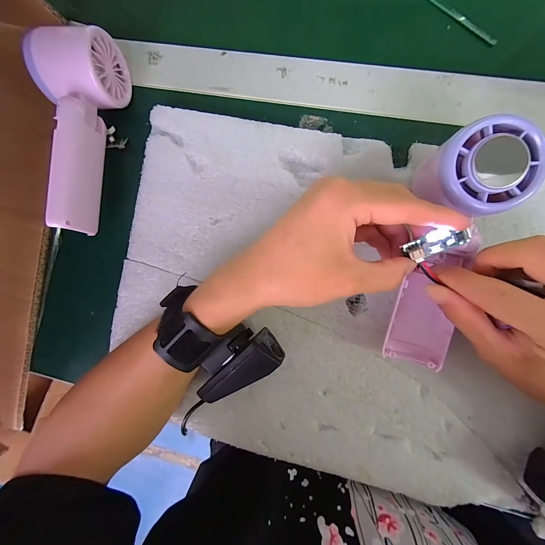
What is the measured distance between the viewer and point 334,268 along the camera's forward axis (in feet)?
0.48

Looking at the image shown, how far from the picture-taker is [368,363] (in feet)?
0.71

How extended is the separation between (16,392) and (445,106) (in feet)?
1.57

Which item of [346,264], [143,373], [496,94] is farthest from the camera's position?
[496,94]

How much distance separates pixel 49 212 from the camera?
19.9 centimetres

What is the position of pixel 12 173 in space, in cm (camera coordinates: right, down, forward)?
(-27.3, -10.4, 27.1)

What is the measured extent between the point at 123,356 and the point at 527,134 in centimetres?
29.5

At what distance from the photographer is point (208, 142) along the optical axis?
22.5 centimetres

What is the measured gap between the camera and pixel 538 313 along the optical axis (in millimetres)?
129

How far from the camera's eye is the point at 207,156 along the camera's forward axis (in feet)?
0.74

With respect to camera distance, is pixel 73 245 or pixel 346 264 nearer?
pixel 346 264

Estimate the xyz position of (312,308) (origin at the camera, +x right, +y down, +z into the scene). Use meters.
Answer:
(0.035, 0.031, 0.222)

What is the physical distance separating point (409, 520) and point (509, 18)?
87.5 centimetres

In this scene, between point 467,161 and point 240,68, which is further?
point 240,68

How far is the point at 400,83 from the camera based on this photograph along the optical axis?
0.713 feet

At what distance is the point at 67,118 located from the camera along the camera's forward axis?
0.668 ft

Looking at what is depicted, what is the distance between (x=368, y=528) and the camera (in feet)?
0.62

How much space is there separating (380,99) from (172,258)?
228 mm

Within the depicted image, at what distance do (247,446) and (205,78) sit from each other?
0.34 meters

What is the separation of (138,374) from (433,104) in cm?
31.2

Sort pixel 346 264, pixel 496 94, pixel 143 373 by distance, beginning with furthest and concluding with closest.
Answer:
1. pixel 496 94
2. pixel 143 373
3. pixel 346 264

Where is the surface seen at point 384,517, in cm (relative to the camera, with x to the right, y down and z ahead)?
(8.4, 18.3, 19.3)

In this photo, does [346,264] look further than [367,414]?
No
